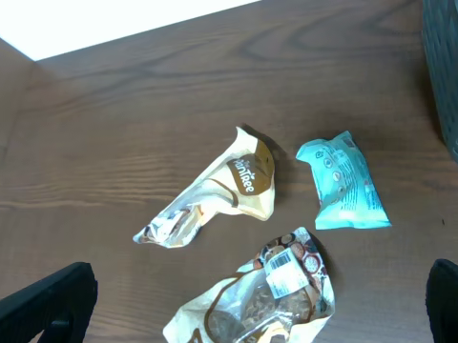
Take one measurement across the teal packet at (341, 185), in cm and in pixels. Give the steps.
Real size ≈ 10.0 cm
Edge pixels: (329, 141), (353, 227)
Size in pixels = √((353 − 329)² + (227 − 141)²) = 89 px
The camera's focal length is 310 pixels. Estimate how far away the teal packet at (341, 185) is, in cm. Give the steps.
Depth = focal length × real size ÷ size in pixels = 310 × 10.0 ÷ 89 = 34.8 cm
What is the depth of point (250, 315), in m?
0.333
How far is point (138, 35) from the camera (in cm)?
61.2
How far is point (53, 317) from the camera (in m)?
0.079
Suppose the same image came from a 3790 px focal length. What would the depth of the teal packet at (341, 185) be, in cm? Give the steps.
Depth = focal length × real size ÷ size in pixels = 3790 × 10.0 ÷ 89 = 425.8 cm
